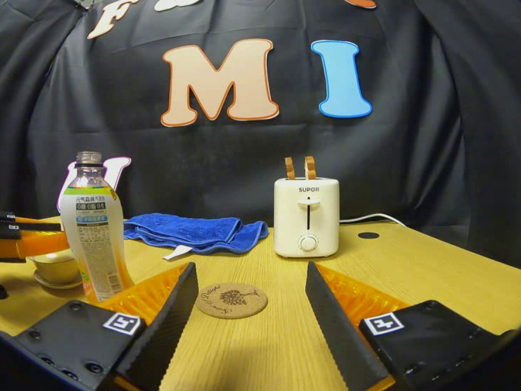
### How wide is the white toaster from the gripper's point of view? I need it in centimetres.
12.5 cm

### Identify whichever of the blue towel and the round cork coaster lies farther from the camera.
The blue towel

### Which has more distance from the camera: the bottle or the white toaster?
The white toaster

